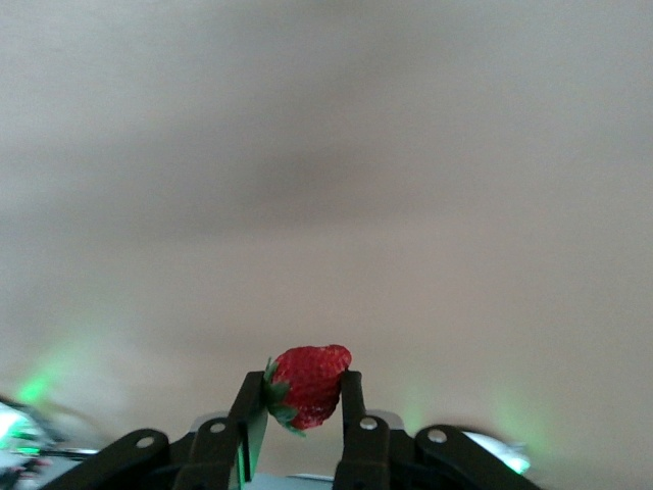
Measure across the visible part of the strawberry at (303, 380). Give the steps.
Actual size ≈ 3.1 cm
Opposite edges: (288, 429), (314, 347)
Size in pixels = √((314 - 288)² + (429 - 347)²) = 86 px
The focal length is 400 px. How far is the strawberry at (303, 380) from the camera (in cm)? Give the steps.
Distance from the camera = focal length · actual size / size in pixels = 400 · 3.1 / 86 = 14.4 cm
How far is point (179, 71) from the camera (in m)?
0.35
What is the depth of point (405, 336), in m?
0.50
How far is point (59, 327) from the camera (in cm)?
67.0
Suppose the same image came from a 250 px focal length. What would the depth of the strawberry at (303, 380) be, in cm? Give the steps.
Distance from the camera = focal length · actual size / size in pixels = 250 · 3.1 / 86 = 9.0 cm
